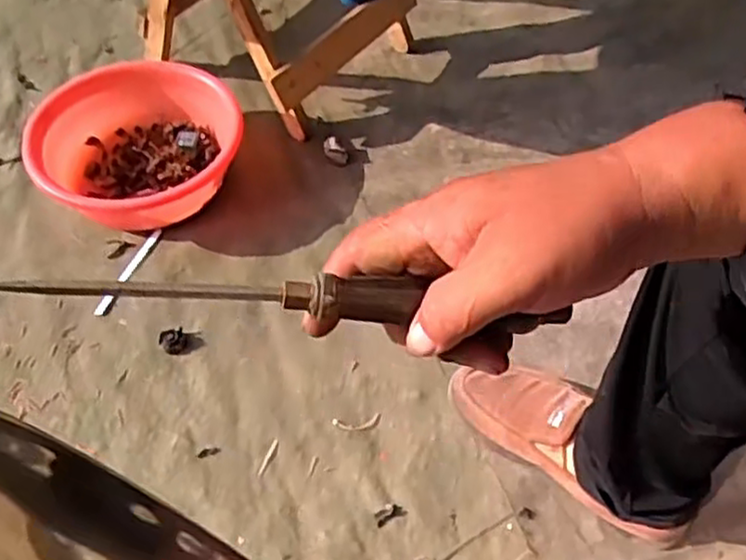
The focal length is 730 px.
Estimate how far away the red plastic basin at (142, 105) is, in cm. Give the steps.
Edge pixels: (21, 134), (244, 134)
Physical size: about 28.8 cm
Apparent size = 244 - 21 = 223 px
Depth = focal length * physical size / apparent size = 730 * 28.8 / 223 = 94.3 cm
